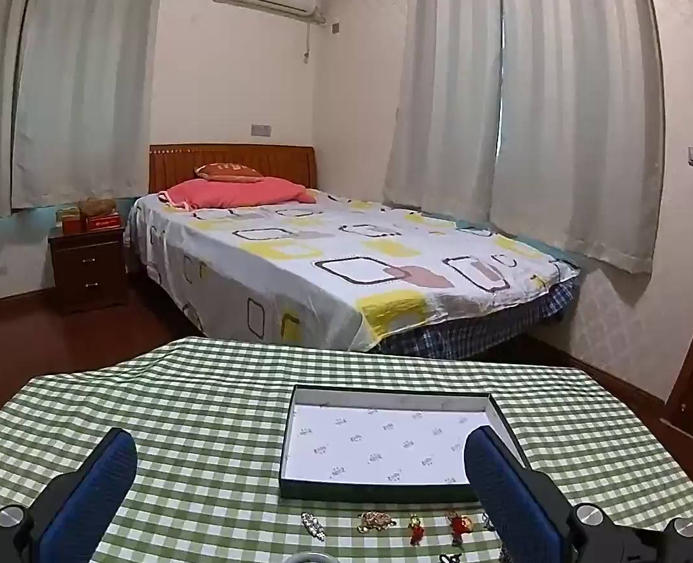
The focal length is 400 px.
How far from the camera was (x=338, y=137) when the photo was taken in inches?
118.99

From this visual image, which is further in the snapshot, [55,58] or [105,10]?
[105,10]

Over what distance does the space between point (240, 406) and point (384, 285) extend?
21.34 inches

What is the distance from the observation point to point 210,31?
7.882ft

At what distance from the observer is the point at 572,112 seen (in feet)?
5.209

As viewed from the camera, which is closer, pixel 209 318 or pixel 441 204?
pixel 209 318

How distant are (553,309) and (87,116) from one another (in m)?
2.789

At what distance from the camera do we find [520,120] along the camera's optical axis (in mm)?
1842

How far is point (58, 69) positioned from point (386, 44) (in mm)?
2206

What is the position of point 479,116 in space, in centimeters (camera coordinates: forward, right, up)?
(199.4, 75.2, 92.0)

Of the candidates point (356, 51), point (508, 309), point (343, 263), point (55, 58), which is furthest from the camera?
point (356, 51)

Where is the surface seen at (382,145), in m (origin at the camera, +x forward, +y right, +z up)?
(2.720, 0.270, 0.969)

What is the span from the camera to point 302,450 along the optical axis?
0.509m

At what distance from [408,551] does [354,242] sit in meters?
1.192

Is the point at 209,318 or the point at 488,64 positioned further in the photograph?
the point at 488,64

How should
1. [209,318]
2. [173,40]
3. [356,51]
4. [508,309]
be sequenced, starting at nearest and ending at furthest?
[508,309] < [209,318] < [173,40] < [356,51]

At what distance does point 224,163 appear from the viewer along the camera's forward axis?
8.132 feet

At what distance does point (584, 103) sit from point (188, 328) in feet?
7.641

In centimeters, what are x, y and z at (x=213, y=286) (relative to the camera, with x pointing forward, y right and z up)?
(139.2, -48.3, -1.2)

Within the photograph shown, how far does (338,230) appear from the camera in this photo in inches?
68.07

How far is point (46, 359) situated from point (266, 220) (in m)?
1.284

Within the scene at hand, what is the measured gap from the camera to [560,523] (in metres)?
0.066

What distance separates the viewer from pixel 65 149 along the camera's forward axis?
1.888 m
